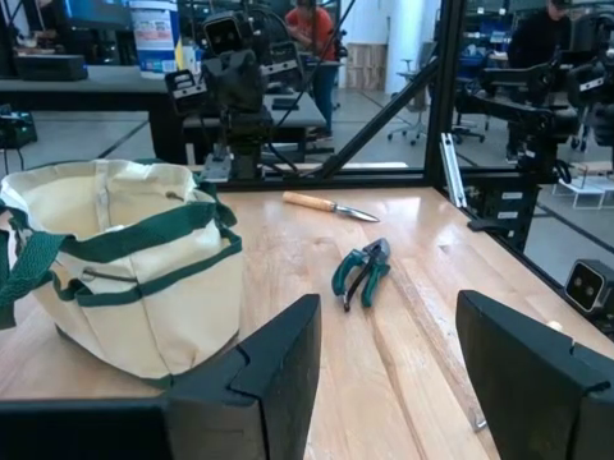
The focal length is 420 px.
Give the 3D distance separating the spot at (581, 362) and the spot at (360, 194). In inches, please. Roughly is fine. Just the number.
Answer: 27
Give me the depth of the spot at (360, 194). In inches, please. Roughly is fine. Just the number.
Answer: 29
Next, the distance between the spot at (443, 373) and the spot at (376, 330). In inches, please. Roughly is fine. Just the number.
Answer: 3
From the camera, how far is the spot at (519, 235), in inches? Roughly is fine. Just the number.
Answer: 33
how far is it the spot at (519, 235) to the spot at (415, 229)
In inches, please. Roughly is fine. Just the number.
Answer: 15
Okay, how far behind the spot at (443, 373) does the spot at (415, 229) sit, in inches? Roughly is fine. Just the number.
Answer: 11
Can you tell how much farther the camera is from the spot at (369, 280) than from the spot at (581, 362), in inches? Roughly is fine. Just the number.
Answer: 15
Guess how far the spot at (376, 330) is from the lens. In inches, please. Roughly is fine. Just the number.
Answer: 15
